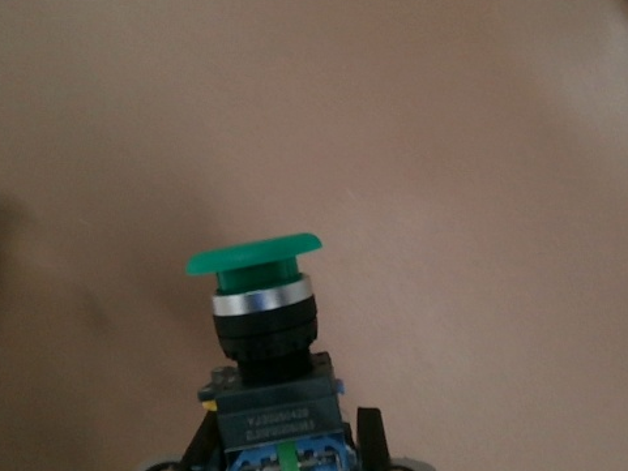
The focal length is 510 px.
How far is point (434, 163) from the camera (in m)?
0.324
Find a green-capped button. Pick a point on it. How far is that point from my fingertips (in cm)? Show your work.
Where the fingertips would meet: pixel (297, 437), depth ≈ 16.4 cm
Green-capped button: pixel (253, 265), depth ≈ 14.1 cm
Ahead = object depth − fingertip depth = 14.1 − 16.4 = -2.3 cm
Right of the fingertips ≈ -1.1 cm
Down from the fingertips ≈ -5.6 cm
Total distance = √(ahead² + right² + down²) = √((-2.3)² + (-1.1)² + (-5.6)²) = 6.2 cm
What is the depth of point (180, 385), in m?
0.309
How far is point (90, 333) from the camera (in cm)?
30.7
